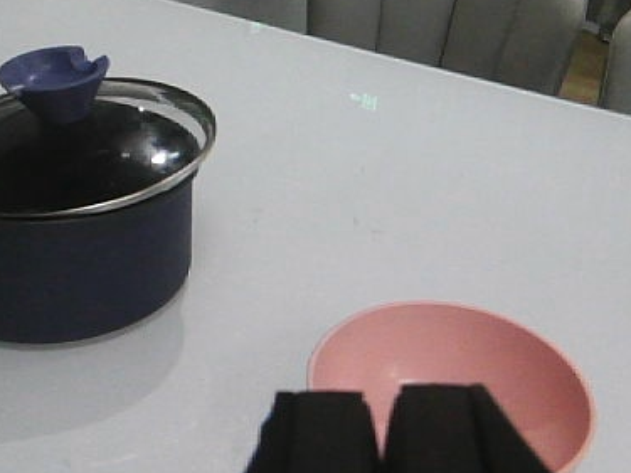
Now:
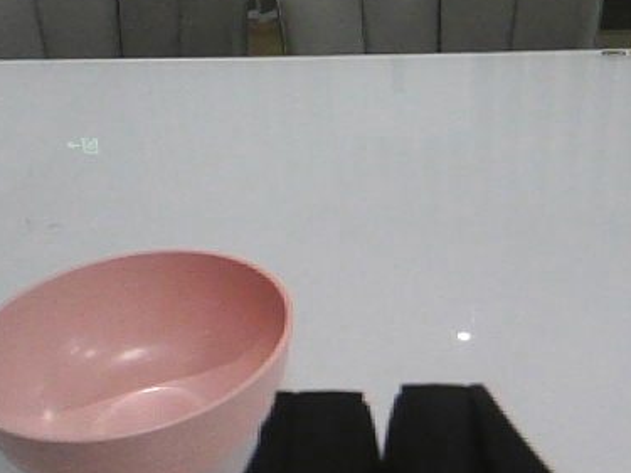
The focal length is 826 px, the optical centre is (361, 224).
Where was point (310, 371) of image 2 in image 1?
[582, 465]
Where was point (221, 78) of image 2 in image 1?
[543, 119]
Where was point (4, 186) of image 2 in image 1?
[339, 178]
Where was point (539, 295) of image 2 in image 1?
out of view
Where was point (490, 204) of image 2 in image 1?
out of view
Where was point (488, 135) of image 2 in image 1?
out of view
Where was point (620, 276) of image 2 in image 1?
out of view
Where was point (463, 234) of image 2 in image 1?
out of view
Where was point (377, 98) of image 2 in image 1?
out of view
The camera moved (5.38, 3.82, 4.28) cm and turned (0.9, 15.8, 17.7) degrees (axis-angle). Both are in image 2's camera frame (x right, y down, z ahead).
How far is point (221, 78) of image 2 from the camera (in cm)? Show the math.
Same point in image 1: (543, 119)
Lens distortion: small
With the camera's turn undone = (543, 119) rotated by (-0.9, -15.8, -17.7) degrees = (278, 119)
Disparity in x = 278 − 221 = 57 px
Pixels from centre = 278 − 361 = -83 px
Depth = (focal length × move right − pixels from centre × move ahead) ÷ disparity = (826 × 5.38 − (-83) × 4.28) ÷ 57 = (4443.88 − (-355.24)) ÷ 57 = 4799.12 ÷ 57 = 84.2 cm
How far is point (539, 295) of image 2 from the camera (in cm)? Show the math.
Same point in image 1: out of view, so can't triangulate
Depth by eye ≈ 46.9 cm
